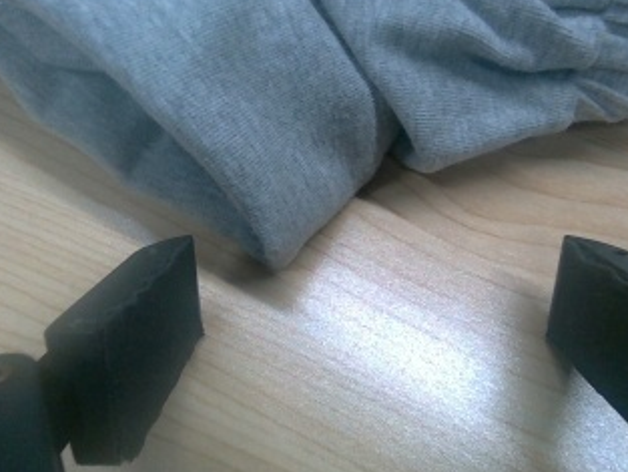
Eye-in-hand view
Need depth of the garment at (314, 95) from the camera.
9.4 centimeters from the camera.

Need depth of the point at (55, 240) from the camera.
11.6 centimeters from the camera.

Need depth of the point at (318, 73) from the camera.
9.3 centimeters from the camera.

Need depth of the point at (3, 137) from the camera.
13.2 centimeters from the camera.

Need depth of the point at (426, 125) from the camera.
9.9 centimeters from the camera.

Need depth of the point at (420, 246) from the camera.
11.1 centimeters from the camera.

